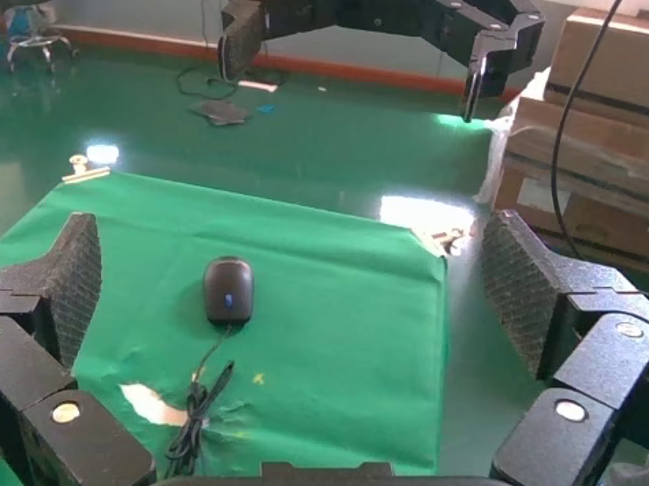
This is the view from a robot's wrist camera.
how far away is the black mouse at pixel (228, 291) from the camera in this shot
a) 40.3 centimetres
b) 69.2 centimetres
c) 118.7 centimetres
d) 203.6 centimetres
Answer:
b)
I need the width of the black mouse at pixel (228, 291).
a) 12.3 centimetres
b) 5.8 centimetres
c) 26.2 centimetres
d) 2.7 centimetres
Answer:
b)
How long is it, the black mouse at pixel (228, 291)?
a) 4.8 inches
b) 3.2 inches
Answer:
b)
